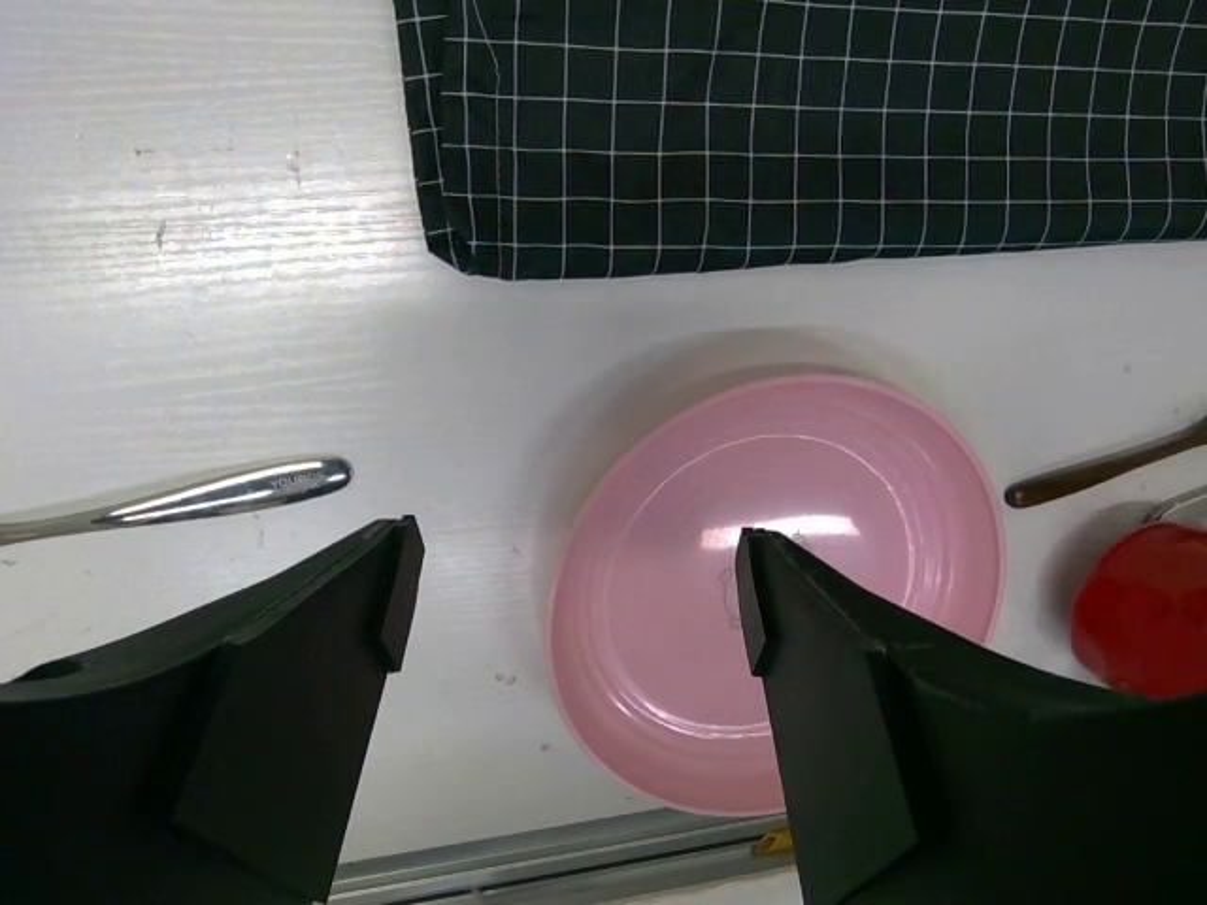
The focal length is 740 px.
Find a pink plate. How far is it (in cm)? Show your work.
Position in the image: (826, 460)
Edges: (577, 737), (950, 428)
Apparent size = sqrt((950 - 577)^2 + (737 - 428)^2) = 484 px
Physical size ≈ 19.7 cm
Distance = focal length * physical size / apparent size = 740 * 19.7 / 484 = 30.1 cm
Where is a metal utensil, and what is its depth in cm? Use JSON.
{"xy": [287, 481], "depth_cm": 27.6}
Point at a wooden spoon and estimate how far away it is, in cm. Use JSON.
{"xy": [1083, 476], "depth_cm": 33.8}
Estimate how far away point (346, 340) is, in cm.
26.7
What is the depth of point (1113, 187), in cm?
29.0
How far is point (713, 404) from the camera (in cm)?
27.5
